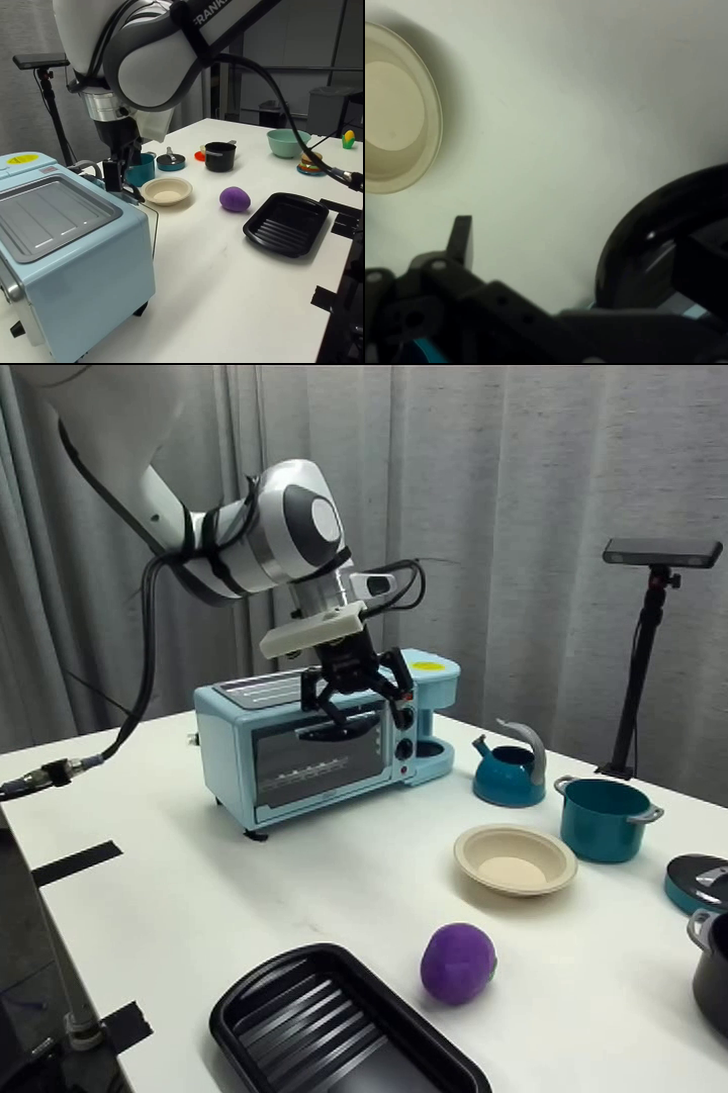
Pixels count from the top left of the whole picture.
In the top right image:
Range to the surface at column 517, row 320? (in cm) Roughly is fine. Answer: 8 centimeters
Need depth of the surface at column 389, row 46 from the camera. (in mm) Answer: 299 millimeters
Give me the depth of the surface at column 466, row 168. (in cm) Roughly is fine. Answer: 36 centimeters
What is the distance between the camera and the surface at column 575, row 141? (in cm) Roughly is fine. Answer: 33 centimeters
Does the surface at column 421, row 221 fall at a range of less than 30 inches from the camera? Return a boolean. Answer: True
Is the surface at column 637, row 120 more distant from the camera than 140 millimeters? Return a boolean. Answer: True
